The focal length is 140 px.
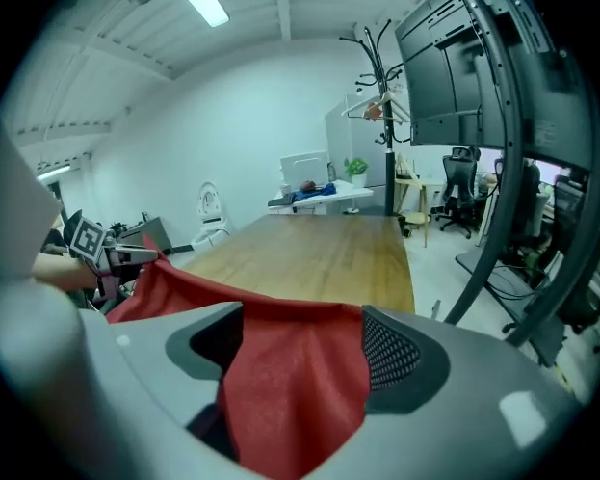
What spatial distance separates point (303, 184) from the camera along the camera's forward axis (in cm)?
82.5

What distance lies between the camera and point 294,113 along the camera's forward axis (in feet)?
4.360

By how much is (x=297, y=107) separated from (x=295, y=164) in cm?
114.0

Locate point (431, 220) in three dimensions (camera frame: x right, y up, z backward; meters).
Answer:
(2.060, 0.294, -1.773)

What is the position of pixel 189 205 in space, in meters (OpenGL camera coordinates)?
(-1.610, 0.482, -1.794)

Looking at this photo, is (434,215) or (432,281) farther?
(434,215)

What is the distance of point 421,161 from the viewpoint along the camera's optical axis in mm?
1484

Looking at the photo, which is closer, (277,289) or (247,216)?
(277,289)

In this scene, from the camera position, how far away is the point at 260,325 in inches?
8.29

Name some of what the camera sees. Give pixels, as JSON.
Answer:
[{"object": "cloth", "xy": [294, 400]}]

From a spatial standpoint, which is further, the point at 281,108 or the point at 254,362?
the point at 281,108

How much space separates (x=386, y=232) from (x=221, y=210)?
183.3 centimetres

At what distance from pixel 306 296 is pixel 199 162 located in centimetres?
214.5

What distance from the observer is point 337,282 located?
0.257 meters

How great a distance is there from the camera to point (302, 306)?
204mm

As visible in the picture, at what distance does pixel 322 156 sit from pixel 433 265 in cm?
140.1

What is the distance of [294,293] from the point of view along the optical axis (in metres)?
0.252

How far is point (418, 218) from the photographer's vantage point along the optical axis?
1.312 metres
